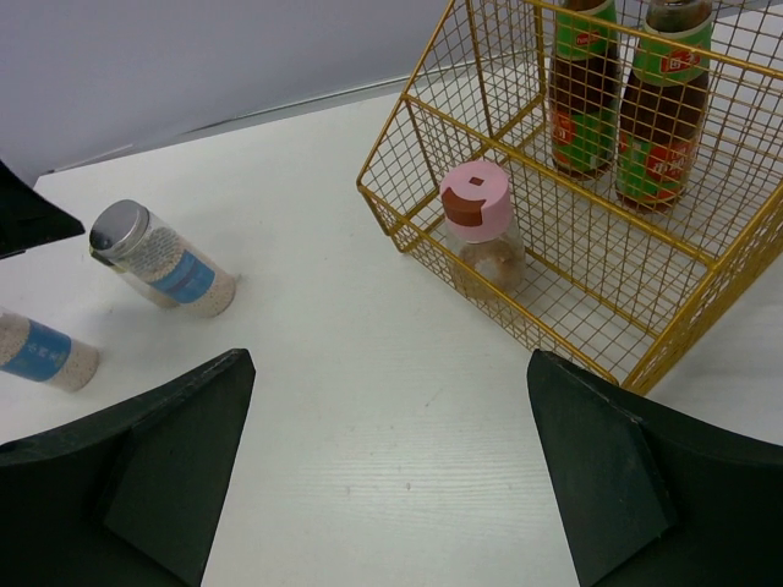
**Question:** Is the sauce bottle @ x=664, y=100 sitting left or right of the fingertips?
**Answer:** Right

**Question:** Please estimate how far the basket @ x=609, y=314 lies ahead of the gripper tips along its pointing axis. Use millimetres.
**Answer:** Roughly 163 millimeters

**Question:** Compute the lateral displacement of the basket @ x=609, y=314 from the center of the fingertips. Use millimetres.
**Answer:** 181 millimeters right

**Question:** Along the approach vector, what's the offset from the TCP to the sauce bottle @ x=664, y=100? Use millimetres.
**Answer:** Roughly 201 millimeters

